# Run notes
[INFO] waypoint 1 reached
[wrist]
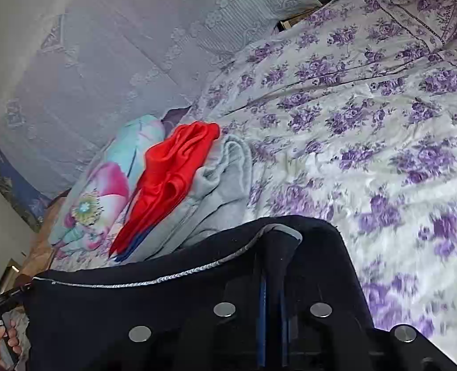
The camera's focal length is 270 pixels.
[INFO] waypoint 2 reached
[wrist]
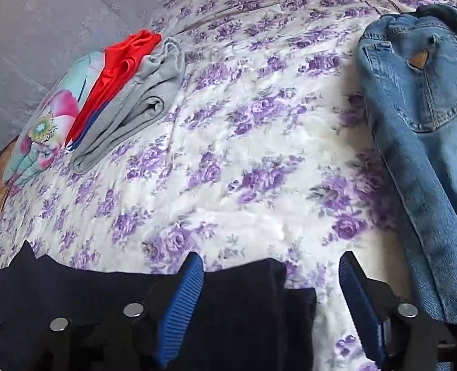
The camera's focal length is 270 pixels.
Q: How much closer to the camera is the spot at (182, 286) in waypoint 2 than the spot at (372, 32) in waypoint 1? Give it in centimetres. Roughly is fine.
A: 30 centimetres
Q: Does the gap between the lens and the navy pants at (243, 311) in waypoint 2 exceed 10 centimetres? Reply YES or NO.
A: YES
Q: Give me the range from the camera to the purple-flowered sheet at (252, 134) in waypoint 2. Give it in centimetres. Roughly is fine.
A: Roughly 26 centimetres
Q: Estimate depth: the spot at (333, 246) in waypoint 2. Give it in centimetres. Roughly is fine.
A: Roughly 15 centimetres
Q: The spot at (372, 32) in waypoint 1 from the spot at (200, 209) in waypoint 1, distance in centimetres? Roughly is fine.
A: Roughly 44 centimetres
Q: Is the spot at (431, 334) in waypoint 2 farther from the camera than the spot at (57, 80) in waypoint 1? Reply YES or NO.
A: NO
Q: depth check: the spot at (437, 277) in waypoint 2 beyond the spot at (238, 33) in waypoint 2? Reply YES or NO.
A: NO
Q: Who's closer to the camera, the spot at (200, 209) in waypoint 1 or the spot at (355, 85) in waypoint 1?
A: The spot at (200, 209) in waypoint 1
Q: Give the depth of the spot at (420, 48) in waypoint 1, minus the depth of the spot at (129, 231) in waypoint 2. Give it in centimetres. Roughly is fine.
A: 5 centimetres
